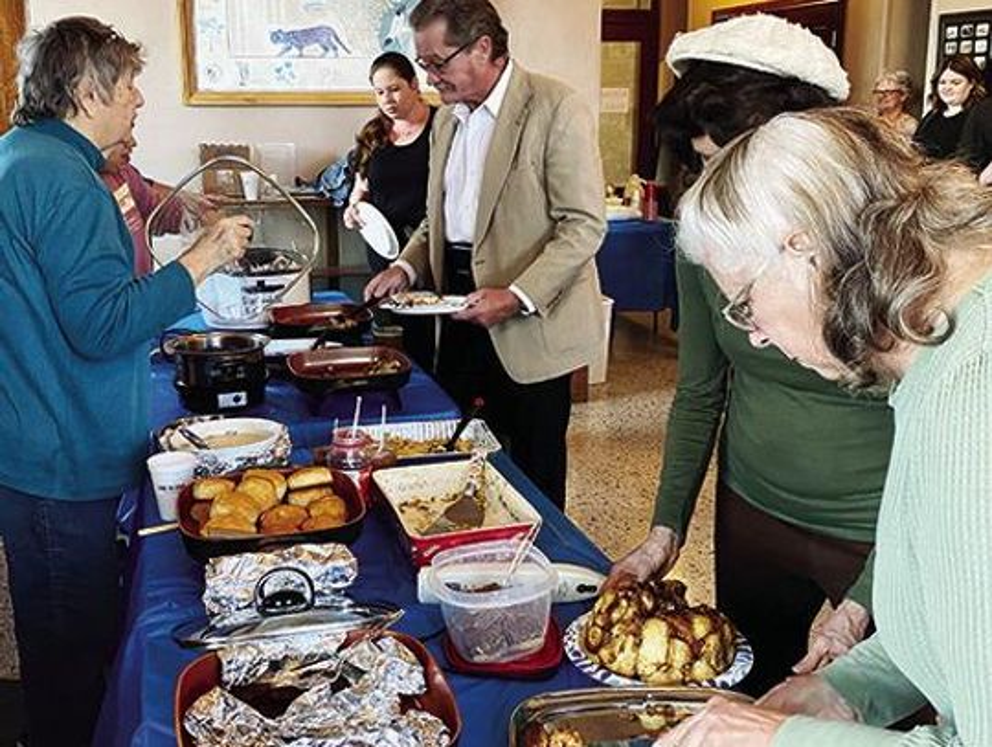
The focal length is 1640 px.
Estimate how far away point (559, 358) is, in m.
4.169
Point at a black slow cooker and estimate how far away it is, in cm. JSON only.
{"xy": [217, 369], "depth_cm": 356.8}
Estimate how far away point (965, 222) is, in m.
1.955
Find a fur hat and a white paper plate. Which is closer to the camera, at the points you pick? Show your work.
Fur hat: at (763, 50), depth ≈ 259.7 cm
White paper plate: at (620, 680), depth ≈ 233.1 cm
Compare the depths: 233.1 < 259.7
Closer to the camera: white paper plate
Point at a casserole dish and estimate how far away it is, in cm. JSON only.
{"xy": [269, 540], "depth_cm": 267.1}
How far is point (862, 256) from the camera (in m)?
1.981
